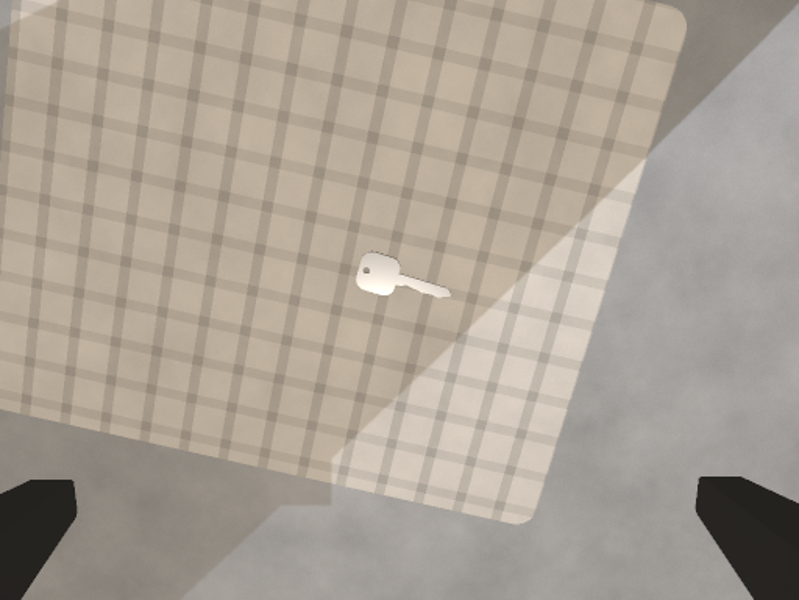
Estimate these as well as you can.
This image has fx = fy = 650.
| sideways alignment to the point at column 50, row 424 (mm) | left 217 |
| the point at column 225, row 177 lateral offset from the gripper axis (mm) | left 94 |
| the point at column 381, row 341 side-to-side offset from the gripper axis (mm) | left 5 |
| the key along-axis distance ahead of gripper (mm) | 277 |
